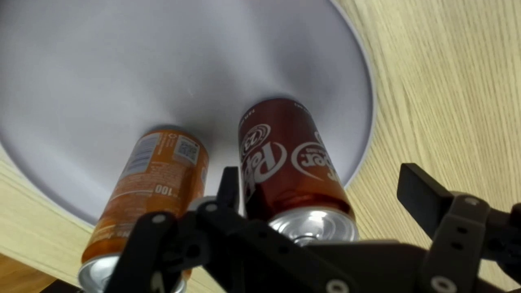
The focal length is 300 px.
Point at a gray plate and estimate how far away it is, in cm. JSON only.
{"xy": [120, 66], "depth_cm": 19.2}
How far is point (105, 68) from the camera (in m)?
0.192
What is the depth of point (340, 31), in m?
0.180
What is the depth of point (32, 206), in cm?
26.8
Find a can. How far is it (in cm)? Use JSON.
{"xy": [295, 197], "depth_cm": 13.8}
